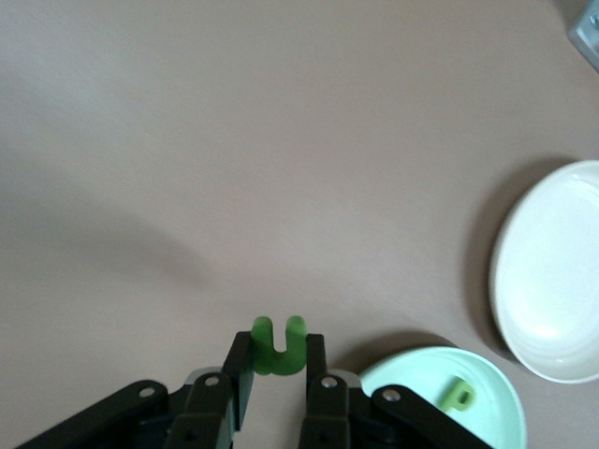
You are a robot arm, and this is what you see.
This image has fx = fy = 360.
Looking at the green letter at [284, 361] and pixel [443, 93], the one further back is pixel [443, 93].
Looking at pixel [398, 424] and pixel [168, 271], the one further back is pixel [168, 271].
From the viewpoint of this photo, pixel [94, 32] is 225mm away.
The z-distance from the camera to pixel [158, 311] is 249mm.
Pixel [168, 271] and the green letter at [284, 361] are 132mm apart.
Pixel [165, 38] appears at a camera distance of 236mm.
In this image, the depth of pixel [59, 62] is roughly 222mm.
